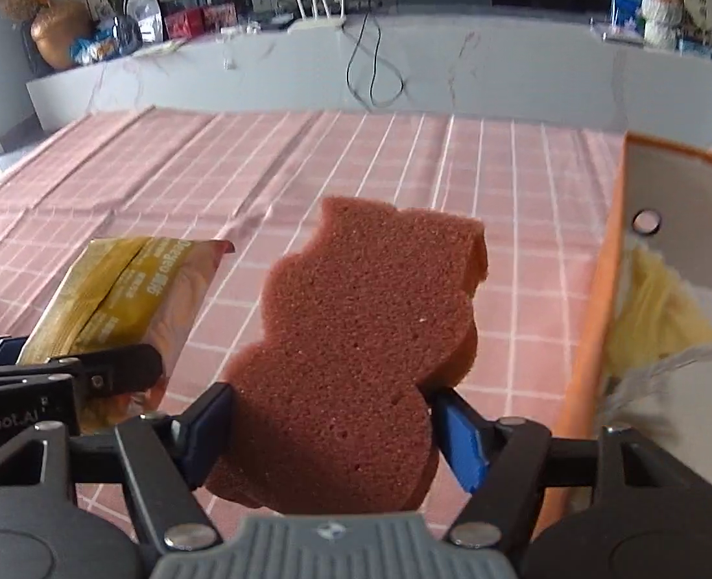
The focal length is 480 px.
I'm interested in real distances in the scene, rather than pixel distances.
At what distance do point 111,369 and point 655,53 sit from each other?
1.610 metres

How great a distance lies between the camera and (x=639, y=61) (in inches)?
47.16

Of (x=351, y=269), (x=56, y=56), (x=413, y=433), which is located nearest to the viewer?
(x=413, y=433)

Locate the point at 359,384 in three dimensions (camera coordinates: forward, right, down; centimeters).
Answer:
(12.5, 0.1, 2.5)

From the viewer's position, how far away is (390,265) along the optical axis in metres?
0.141

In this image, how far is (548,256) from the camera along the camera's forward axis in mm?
374

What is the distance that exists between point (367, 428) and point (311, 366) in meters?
0.023

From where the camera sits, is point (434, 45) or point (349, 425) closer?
point (349, 425)

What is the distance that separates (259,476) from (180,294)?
0.383 feet

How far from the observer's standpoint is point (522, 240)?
15.48 inches

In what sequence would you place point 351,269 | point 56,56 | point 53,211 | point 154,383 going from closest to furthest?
point 351,269 < point 154,383 < point 53,211 < point 56,56

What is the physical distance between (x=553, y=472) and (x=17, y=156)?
2.690m

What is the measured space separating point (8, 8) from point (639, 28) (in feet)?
8.981

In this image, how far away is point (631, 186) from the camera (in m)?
0.312

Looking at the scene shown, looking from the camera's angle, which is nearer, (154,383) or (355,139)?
(154,383)

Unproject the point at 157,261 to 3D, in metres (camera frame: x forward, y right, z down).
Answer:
(0.207, -0.089, -0.013)

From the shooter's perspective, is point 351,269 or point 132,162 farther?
point 132,162

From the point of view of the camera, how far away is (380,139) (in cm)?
55.8

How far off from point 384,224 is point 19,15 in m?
2.666

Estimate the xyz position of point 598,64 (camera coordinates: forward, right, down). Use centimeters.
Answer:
(126.0, 75.8, -68.8)

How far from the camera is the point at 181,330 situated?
0.212 m

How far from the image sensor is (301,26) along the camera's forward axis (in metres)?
1.529

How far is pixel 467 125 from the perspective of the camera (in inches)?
22.32
